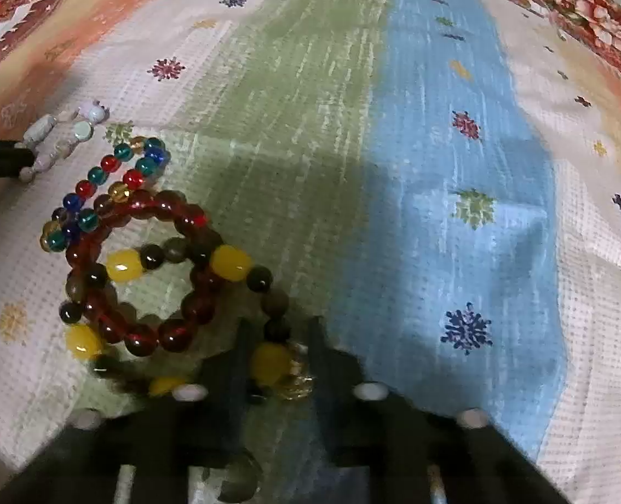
How far from the camera would you say the spot at (510, 254) is, in centimetres? A rough figure will do. Tell me briefly.
It's about 14 centimeters away.

What is the depth value of the spot at (288, 183), in centimetres? A rough figure will do. Tell me briefly.
Estimated at 15 centimeters.

How far does the spot at (405, 2) lie from the point of view of this shot, in centimetres? A rough figure will do. Tell me briefly.
The spot at (405, 2) sits about 26 centimeters away.

Give me the depth of the spot at (119, 172). (in centimetres) A rough figure will do. Tell me briefly.
Maybe 15 centimeters.

Does the camera see the spot at (505, 149) from a shorter distance than the spot at (340, 493)?
No

Give me the range from the camera to the spot at (170, 88). (in centimetres) A rough figure will do. Tell me briefly.
That's 17 centimeters.

how far is the spot at (170, 88) from the spot at (119, 172) in real life
(in centimetres) A rough figure will do. Tell me briefly.
Straight line: 7 centimeters.

